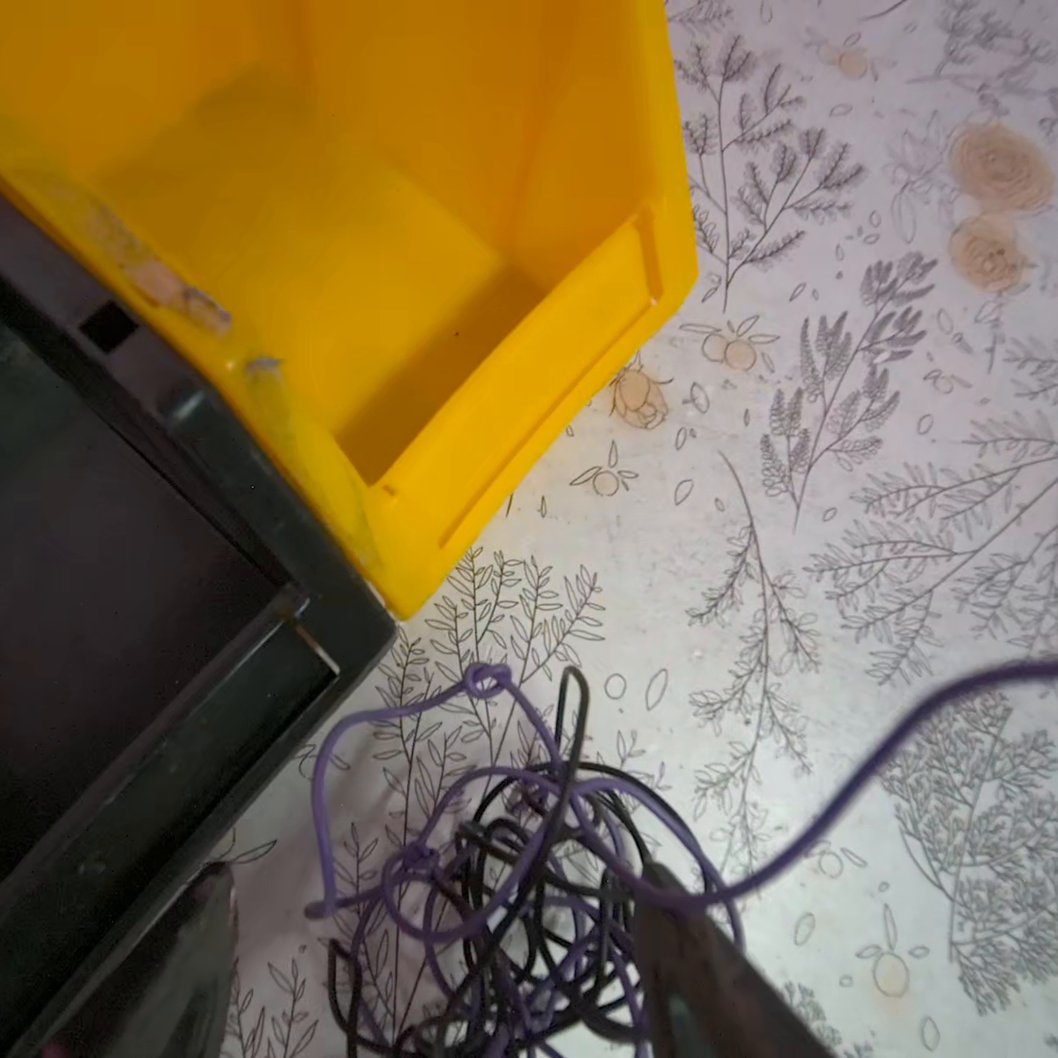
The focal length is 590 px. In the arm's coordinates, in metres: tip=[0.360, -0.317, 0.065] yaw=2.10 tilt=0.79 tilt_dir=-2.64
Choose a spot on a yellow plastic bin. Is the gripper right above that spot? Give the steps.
Yellow plastic bin: pixel (373, 196)
Going straight down, the gripper lands at: (438, 842)
Gap right in the image ≈ -0.022 m
Gap up in the image ≈ 0.176 m
Image right, in the arm's axes = (cos(yaw), sin(yaw)) = (cos(2.10), sin(2.10)) = (-0.505, 0.863)
Image up, in the arm's axes = (-sin(yaw), cos(yaw)) = (-0.863, -0.505)
Move = gap right × image right + gap up × image up = -0.022 × (-0.505, 0.863) + 0.176 × (-0.863, -0.505) = (-0.141, -0.108) m
Target = tip + move = (0.360, -0.317) + (-0.141, -0.108) = (0.219, -0.425) m
Distance to move = √((-0.141)² + (-0.108)²) = 0.178 m
Lined up (within 0.02 m)? 0.178 ≥ 0.02, so no
